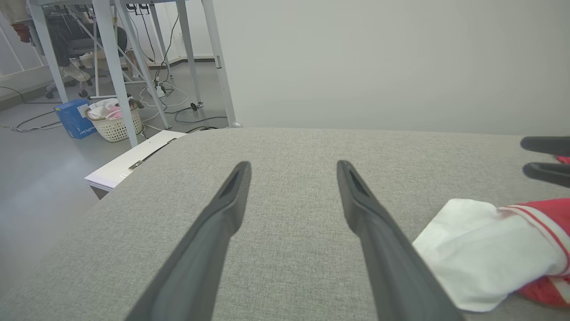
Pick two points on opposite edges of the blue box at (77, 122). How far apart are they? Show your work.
True span ≈ 21.0 cm
Edges: (69, 101), (83, 136)
Apparent span = √((83 − 69)² + (136 − 101)²) = 38 px
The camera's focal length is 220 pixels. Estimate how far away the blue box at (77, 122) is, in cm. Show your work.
Distance = focal length × true span / apparent span = 220 × 21.0 / 38 = 121.6 cm
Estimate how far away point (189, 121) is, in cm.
135.2
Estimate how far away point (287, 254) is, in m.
0.202
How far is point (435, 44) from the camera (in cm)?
48.2
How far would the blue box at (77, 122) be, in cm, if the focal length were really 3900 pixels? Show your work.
Distance = focal length × true span / apparent span = 3900 × 21.0 / 38 = 2155.3 cm
